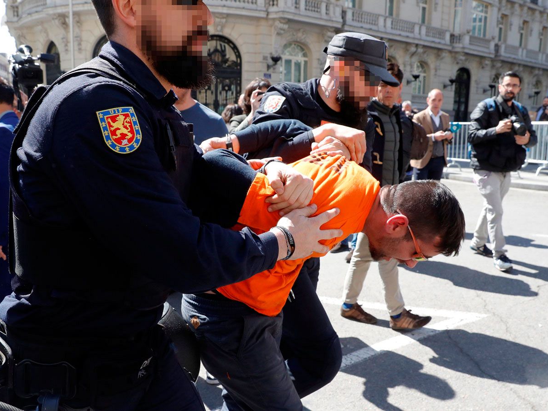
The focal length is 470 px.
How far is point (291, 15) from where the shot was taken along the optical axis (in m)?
20.7

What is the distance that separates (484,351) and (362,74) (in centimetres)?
228

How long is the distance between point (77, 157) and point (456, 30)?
104 feet

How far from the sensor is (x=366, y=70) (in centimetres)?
269

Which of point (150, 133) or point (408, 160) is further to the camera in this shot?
point (408, 160)

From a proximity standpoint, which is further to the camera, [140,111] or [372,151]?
[372,151]

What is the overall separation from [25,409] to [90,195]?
27.8 inches

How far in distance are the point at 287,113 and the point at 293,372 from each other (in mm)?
1406

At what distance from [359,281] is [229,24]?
18556 mm

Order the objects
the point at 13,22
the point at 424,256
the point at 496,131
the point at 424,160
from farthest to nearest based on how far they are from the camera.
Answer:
1. the point at 13,22
2. the point at 424,160
3. the point at 496,131
4. the point at 424,256

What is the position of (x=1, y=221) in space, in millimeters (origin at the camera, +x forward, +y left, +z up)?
(3101, 1837, -106)

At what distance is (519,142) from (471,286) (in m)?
1.75

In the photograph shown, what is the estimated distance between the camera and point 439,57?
27.6 meters

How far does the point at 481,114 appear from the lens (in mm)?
5599

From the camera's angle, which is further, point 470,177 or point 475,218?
point 470,177

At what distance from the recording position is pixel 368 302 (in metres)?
4.51

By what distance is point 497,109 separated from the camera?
5593 millimetres

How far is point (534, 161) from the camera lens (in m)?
13.4

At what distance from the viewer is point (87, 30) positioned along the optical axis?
66.8 ft

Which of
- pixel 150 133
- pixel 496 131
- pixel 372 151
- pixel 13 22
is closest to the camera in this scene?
pixel 150 133

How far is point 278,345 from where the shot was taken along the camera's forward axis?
1.96 m

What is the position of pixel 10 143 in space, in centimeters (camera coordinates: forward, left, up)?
(301, 172, 41)

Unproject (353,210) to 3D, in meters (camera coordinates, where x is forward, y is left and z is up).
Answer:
(1.64, -0.27, -0.02)
